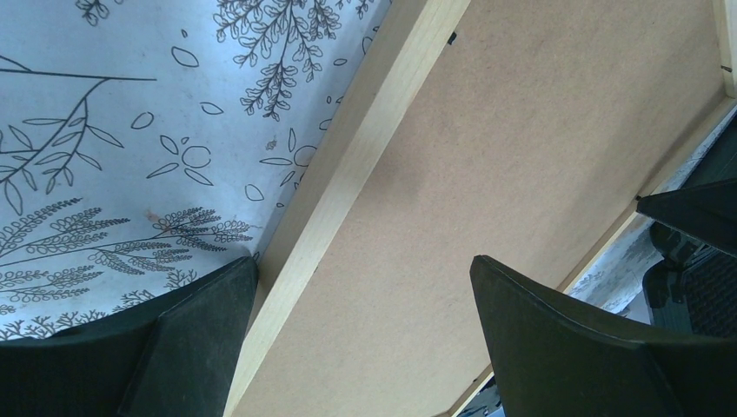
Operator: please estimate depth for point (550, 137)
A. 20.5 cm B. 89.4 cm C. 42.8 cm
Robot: A.
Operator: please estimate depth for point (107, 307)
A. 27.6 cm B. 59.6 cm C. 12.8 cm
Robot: C.
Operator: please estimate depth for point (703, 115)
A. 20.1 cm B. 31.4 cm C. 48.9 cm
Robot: B.
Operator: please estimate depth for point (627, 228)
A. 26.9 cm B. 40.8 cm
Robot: B.
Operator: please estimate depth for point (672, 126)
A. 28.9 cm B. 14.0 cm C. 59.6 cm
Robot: A.
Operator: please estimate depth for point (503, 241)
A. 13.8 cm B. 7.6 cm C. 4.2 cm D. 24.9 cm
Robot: D.
